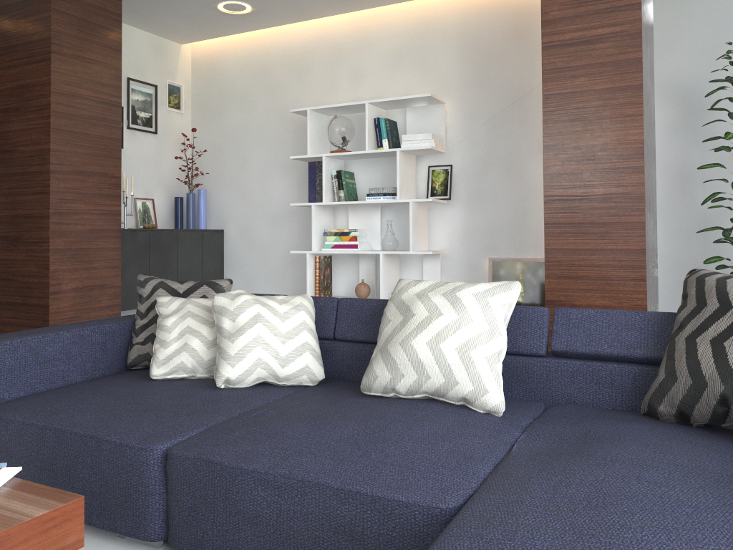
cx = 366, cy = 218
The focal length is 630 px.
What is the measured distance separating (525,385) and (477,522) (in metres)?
0.98

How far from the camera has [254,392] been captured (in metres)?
2.21

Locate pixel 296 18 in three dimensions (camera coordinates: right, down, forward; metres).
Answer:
(-0.55, -1.56, 4.95)

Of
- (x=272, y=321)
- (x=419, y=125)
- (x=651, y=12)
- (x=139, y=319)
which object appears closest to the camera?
(x=272, y=321)

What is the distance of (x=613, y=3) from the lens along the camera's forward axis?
9.72ft

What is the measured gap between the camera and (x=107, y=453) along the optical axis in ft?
5.80

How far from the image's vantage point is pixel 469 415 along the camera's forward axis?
6.13 ft

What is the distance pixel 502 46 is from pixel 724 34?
1.35 metres

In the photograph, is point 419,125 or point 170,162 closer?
point 419,125

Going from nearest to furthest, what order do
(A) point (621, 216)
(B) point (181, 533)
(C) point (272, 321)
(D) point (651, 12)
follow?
(B) point (181, 533) → (C) point (272, 321) → (A) point (621, 216) → (D) point (651, 12)

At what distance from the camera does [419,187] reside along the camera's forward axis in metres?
4.65

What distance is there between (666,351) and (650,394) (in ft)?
0.45

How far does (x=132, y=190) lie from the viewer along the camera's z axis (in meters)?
4.74

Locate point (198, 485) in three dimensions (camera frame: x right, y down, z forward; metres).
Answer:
(-0.43, 0.69, 1.63)

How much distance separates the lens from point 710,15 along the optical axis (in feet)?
12.1

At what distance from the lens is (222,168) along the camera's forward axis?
551 centimetres

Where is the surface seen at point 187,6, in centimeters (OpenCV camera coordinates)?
(-132, -156, 466)

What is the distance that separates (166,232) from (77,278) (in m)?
0.87

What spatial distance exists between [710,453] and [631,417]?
35 centimetres

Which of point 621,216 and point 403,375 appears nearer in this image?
point 403,375

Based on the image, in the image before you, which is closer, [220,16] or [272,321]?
[272,321]

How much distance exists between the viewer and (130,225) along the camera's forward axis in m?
5.05

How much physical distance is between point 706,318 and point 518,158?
8.60 ft
